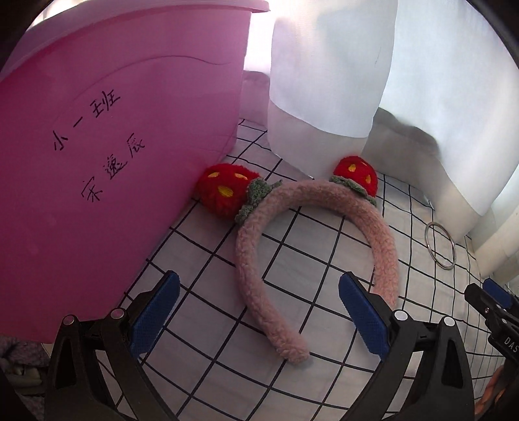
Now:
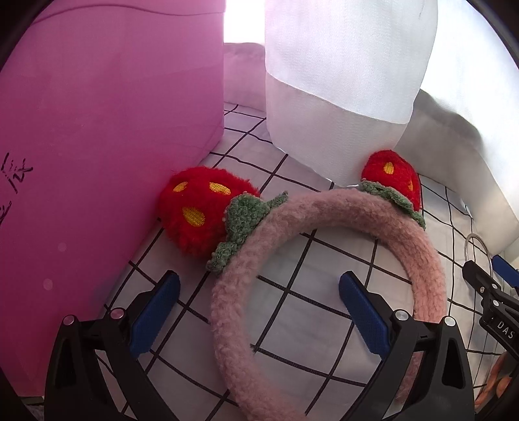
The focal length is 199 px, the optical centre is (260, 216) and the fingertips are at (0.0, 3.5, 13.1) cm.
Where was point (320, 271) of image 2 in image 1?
[303, 232]
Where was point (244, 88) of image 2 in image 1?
[250, 107]
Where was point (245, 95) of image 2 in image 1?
[251, 112]
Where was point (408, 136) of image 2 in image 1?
[374, 145]
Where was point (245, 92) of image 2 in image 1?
[251, 110]
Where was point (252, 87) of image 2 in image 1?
[256, 106]
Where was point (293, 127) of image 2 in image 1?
[287, 140]
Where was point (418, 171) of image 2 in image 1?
[384, 172]
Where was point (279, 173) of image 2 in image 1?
[276, 171]
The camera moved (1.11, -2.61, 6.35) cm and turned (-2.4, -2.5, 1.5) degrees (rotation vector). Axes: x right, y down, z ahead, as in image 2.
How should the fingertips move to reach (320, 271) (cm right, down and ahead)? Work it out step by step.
Same point in image 1: (303, 232)
Lens distortion: small
Corrected for the turn = (303, 232) rotated by (2.4, 2.5, -1.5) degrees = (312, 223)
Disparity in y = 223 - 271 = -48 px
Pixels from centre = 223 - 216 = 7 px
Depth = (focal length · move down - pixels from centre · move ahead) / disparity = (199 · (-2.61) - 7 · 6.35) / (-48) = (-519.39 - 44.45) / (-48) = -563.84 / (-48) = 11.7 cm
Right of the camera ≈ 3.7 cm
Down from the camera ≈ 3.4 cm
From the fingertips = (right, down, depth) - fingertips = (3.7, 3.4, 11.7) - (0.0, 3.5, 13.1) = (3.7, -0.1, -1.4) cm
If I closed now, would that point be between the fingertips? maybe
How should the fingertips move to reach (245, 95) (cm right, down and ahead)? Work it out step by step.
Same point in image 1: (251, 112)
Lens distortion: too large to triangulate
Depth ≈ 20.1 cm
Right of the camera ≈ -1.8 cm
Down from the camera ≈ -14.2 cm
From the fingertips = (right, down, depth) - fingertips = (-1.8, -14.2, 20.1) - (0.0, 3.5, 13.1) = (-1.8, -17.7, 7.0) cm
If I closed now, would that point be between the fingertips? no
